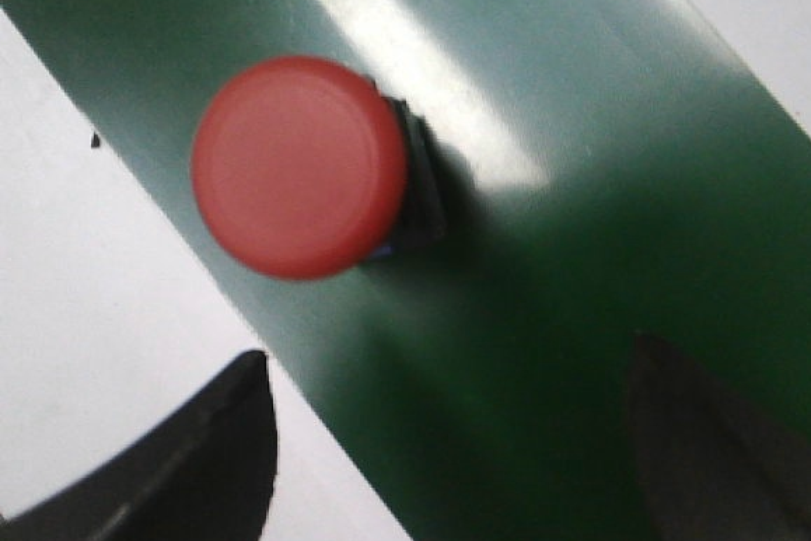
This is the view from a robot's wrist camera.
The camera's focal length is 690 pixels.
Before I pick it up, is the red button wider than 2.2 inches? Format: JSON Answer: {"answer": false}
Please report the distance between the lens and the red button. Report lengths in inches. A rough figure will do. Format: JSON Answer: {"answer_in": 4}
